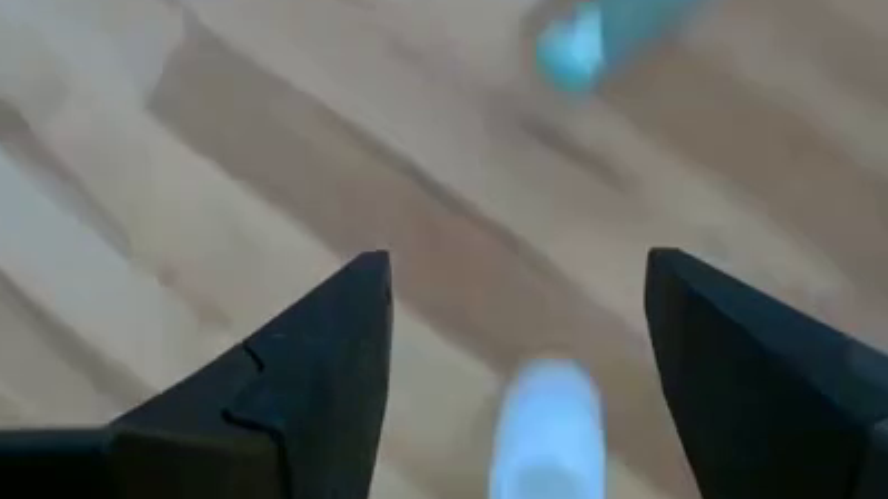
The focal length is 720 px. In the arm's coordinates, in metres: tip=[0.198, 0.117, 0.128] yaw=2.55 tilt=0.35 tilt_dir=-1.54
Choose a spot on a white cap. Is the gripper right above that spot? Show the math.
White cap: pixel (548, 457)
Spot straight below the gripper: (577, 173)
Error right in the picture ≈ -0.003 m
Error up in the picture ≈ -0.071 m
Picture right, in the arm's axes = (cos(yaw), sin(yaw)) = (cos(2.55), sin(2.55)) = (-0.830, 0.558)
Picture up, in the arm's axes = (-sin(yaw), cos(yaw)) = (-0.558, -0.830)
Move = error right * picture right + error up * picture up = -0.003 * (-0.830, 0.558) + (-0.071) * (-0.558, -0.830) = (0.042, 0.057) m
New position = tip + move = (0.198, 0.117) + (0.042, 0.057) = (0.240, 0.174) m
Length of the move = sqrt(0.042^2 + 0.057^2) = 0.071 m
Lined up (within 0.02 m)? 0.071 >= 0.02, so no
